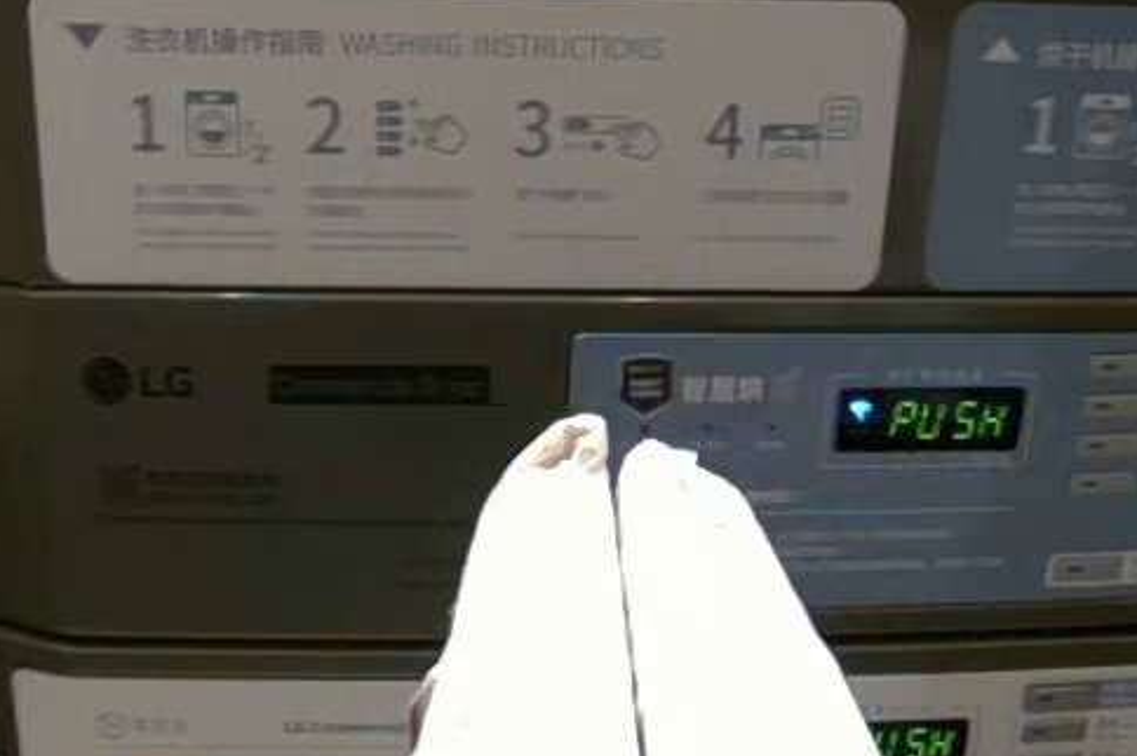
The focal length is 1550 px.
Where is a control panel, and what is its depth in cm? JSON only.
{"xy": [943, 468], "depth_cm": 55.7}
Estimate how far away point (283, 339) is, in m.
0.522
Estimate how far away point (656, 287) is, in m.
0.525
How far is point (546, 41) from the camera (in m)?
0.491
